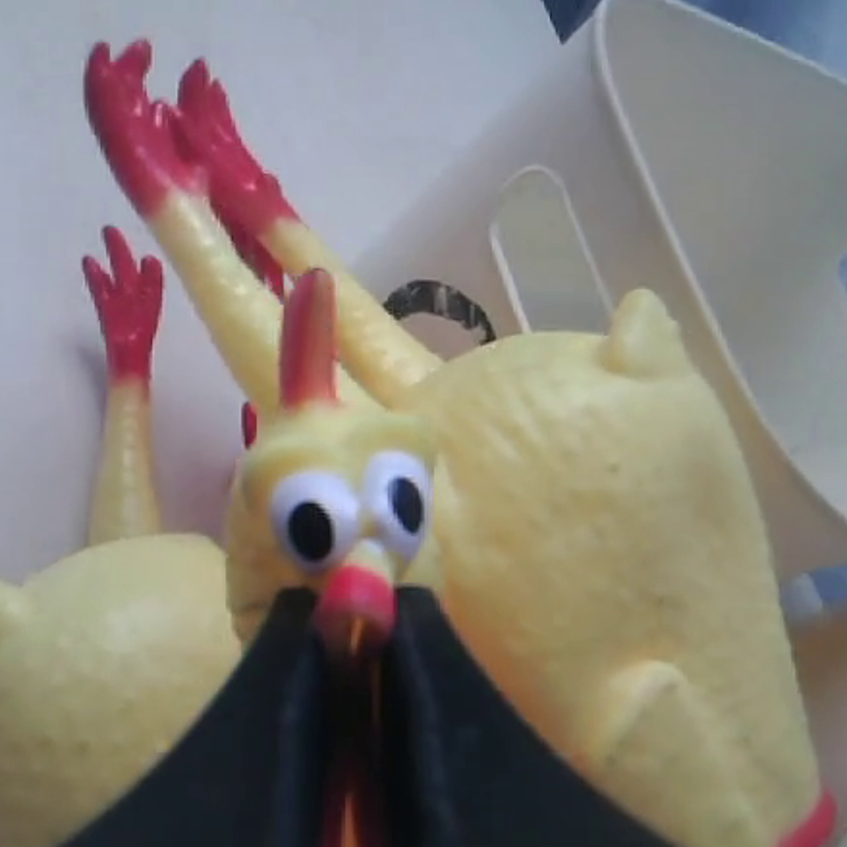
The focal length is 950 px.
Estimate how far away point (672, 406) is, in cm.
18.4
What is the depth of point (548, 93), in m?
0.269
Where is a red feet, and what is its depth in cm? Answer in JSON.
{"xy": [128, 298], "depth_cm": 27.3}
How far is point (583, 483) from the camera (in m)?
0.176
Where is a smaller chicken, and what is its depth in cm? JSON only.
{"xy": [328, 512], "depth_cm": 10.9}
